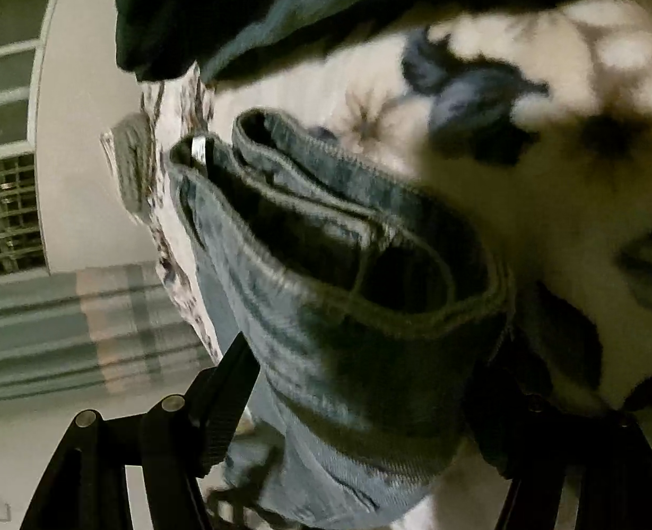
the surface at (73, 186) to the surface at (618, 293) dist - 1724 millimetres
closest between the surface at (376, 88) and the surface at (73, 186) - the surface at (376, 88)
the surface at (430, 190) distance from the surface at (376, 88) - 48 millimetres
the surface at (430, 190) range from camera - 108 millimetres
